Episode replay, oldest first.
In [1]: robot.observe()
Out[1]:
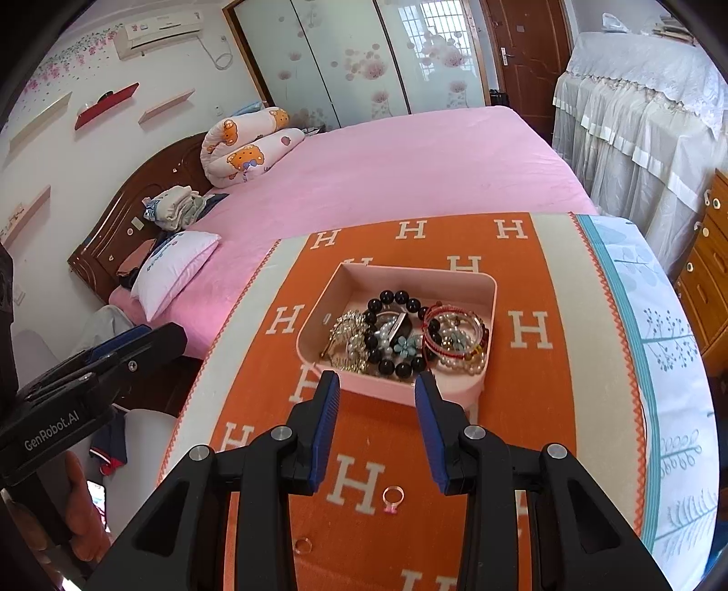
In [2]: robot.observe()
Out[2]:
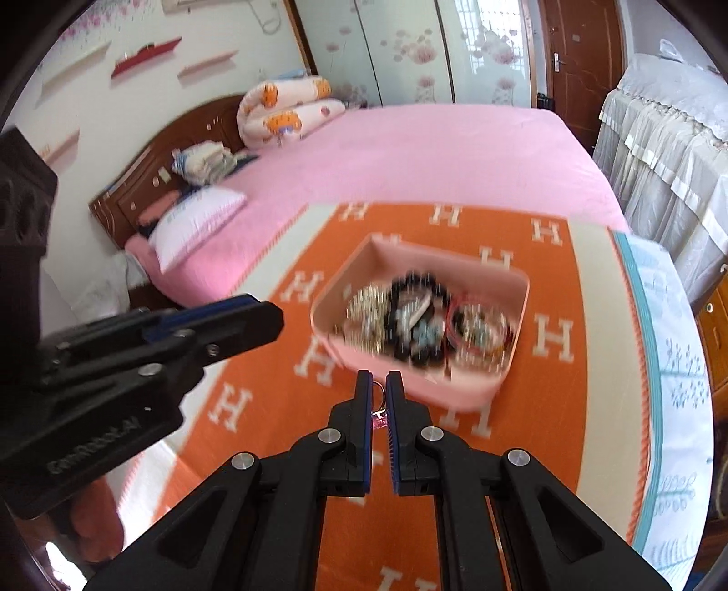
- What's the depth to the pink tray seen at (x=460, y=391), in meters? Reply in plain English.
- Along the camera's viewing axis, the pink tray seen at (x=460, y=391) is 0.211 metres out.
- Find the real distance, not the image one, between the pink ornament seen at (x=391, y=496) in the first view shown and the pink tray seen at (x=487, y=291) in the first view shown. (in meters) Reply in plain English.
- Measured in 3D, the distance from the pink ornament seen at (x=391, y=496) in the first view shown to the pink tray seen at (x=487, y=291) in the first view shown is 0.240 metres.
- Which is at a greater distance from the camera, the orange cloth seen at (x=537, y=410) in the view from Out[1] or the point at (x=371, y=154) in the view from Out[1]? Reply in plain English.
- Ranking the orange cloth seen at (x=537, y=410) in the view from Out[1] and the point at (x=371, y=154) in the view from Out[1] by depth, the farther comes out as the point at (x=371, y=154) in the view from Out[1].
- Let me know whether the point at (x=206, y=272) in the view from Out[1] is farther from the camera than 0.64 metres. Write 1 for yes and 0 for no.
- 1
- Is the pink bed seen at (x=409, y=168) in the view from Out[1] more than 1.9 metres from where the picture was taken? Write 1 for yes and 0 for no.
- 0
